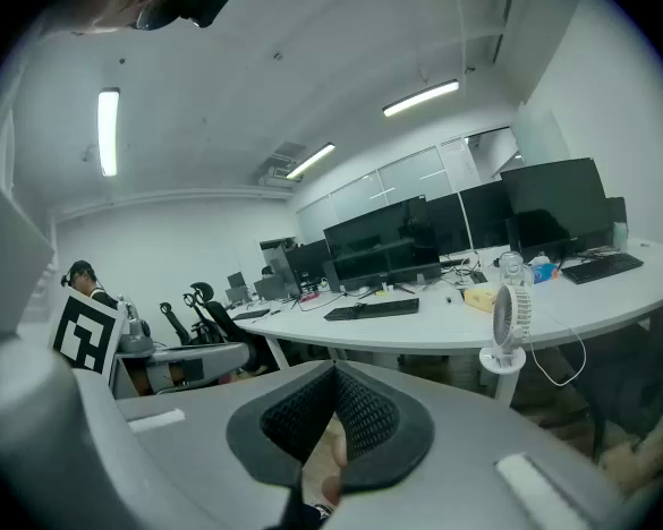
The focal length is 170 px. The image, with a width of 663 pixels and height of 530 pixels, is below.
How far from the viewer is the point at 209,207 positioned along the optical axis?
3011 mm

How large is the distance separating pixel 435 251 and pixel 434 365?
933 millimetres

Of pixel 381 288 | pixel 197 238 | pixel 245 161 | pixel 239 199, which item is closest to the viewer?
pixel 381 288

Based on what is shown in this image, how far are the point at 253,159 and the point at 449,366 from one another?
14.785ft

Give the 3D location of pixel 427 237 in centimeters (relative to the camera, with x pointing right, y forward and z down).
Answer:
(47.2, 77.4, -14.1)

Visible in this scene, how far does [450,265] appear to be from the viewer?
3.356 feet

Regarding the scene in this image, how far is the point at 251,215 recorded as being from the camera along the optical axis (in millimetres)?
3714

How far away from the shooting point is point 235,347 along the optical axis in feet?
0.504

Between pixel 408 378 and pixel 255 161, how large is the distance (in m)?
4.305

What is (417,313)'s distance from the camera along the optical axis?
23.77 inches

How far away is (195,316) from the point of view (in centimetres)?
244.1

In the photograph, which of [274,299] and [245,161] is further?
[245,161]

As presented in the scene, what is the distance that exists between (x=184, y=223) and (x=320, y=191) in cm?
295.5

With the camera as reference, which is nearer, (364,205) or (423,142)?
(423,142)

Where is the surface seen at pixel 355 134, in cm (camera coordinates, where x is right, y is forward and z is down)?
(47.9, 312.0, -275.0)

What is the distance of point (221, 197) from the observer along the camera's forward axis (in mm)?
3243

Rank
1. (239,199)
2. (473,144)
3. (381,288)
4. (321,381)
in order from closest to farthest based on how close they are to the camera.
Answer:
1. (321,381)
2. (381,288)
3. (473,144)
4. (239,199)

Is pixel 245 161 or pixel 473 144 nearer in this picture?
pixel 473 144

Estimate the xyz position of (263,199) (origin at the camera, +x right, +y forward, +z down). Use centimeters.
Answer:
(-170.0, 403.7, -164.2)

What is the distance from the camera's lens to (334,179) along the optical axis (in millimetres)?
3664

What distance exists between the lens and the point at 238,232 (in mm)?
3428

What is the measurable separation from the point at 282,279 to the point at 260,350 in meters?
0.636

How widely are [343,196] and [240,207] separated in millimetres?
2322
